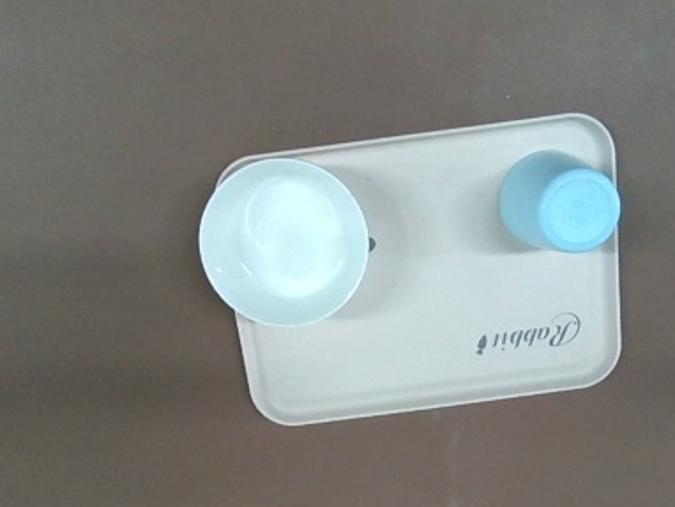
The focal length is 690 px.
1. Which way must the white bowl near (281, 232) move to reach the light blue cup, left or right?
right
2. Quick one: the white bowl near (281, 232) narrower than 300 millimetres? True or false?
true
